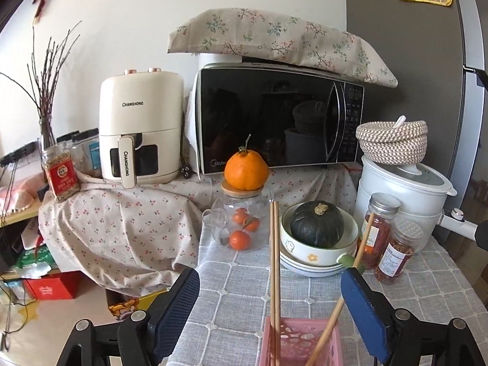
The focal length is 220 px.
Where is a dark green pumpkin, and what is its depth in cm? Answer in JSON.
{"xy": [316, 224], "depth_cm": 36.9}
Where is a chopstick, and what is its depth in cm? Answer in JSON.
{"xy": [324, 339], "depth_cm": 19.5}
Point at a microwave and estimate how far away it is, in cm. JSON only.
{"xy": [300, 116], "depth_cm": 51.1}
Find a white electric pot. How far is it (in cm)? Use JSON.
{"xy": [422, 190], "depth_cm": 34.7}
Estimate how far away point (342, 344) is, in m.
0.269
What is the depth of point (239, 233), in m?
0.442
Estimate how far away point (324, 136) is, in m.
0.568
